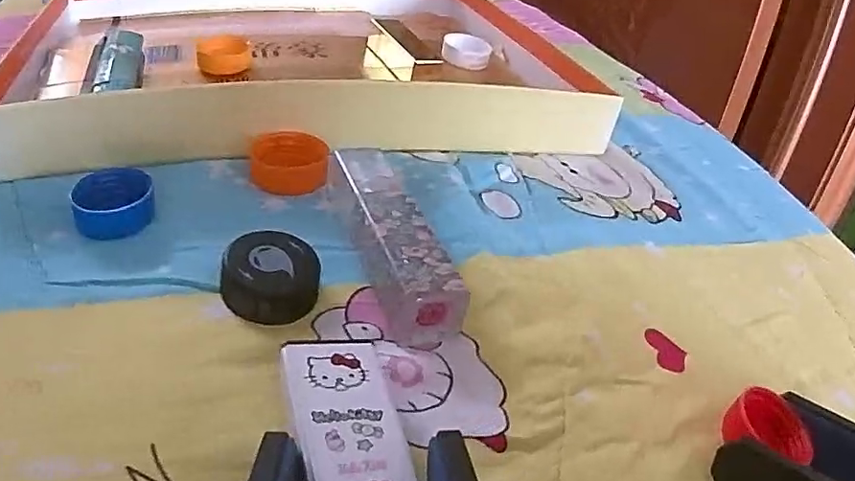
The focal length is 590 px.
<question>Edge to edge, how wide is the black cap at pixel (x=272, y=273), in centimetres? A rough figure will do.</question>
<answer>About 3 cm</answer>
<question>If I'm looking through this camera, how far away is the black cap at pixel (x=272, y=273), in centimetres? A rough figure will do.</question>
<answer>About 17 cm</answer>
